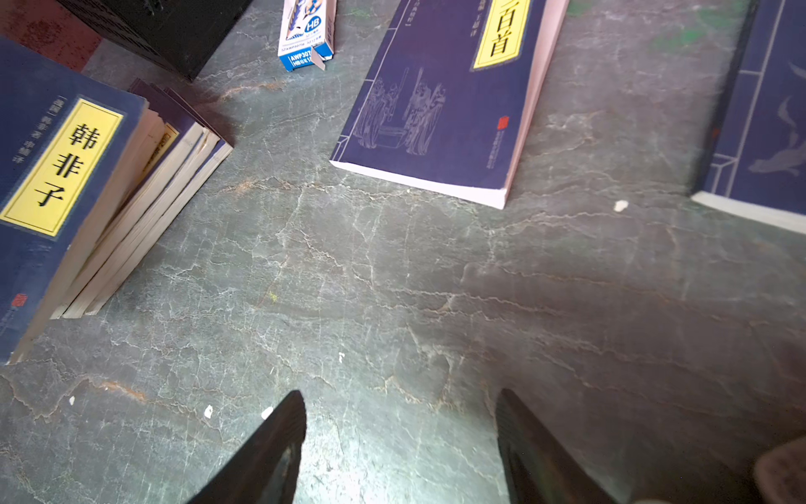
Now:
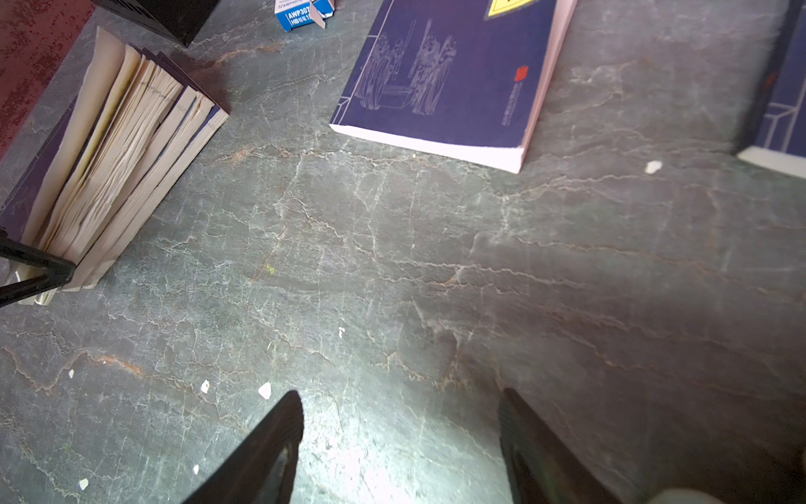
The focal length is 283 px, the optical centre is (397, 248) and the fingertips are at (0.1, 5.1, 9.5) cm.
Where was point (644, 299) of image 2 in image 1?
[616, 325]
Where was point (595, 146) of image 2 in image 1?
[570, 186]
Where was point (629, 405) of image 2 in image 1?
[605, 423]
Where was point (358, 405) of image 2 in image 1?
[358, 427]
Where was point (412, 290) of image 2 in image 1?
[407, 316]
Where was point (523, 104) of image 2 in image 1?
[505, 150]
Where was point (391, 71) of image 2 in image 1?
[386, 113]
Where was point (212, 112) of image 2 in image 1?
[217, 146]
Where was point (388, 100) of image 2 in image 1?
[384, 140]
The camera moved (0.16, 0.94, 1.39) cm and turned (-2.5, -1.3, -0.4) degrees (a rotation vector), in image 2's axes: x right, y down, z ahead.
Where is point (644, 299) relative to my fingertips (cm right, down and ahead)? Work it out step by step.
In image 1: (616, 325)
Lens distortion: small
Corrected for the turn = (616, 325) rotated by (2.5, 1.3, 0.4) degrees = (623, 315)
Parallax in x = 623 - 644 = -21 px
Pixels from centre = 623 - 397 = 226 px
Depth = (focal length * move right - pixels from centre * move ahead) / parallax = (283 * 0.16 - 226 * 1.39) / (-21) = (45.28 - 314.14) / (-21) = -268.86 / (-21) = 12.8 cm
Right of the camera = (x - centre x) * depth / focal length = (644 - 397) * 12.8 / 283 = 11.2 cm
Down from the camera = (y - centre y) * depth / focal length = (299 - 248) * 12.8 / 283 = 2.3 cm
From the fingertips = (right, down, depth) - fingertips = (11.2, 2.3, 12.8) - (0.1, 5.1, 9.5) = (11.1, -2.8, 3.3) cm
Between the fingers? no
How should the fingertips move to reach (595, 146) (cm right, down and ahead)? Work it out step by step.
In image 1: (570, 186)
Lens distortion: small, but non-square pixels can throw off triangulation
Depth ~ 15.1 cm
Right of the camera ~ 10.6 cm
Down from the camera ~ -5.1 cm
From the fingertips = (right, down, depth) - fingertips = (10.6, -5.1, 15.1) - (0.1, 5.1, 9.5) = (10.5, -10.2, 5.6) cm
Between the fingers? no
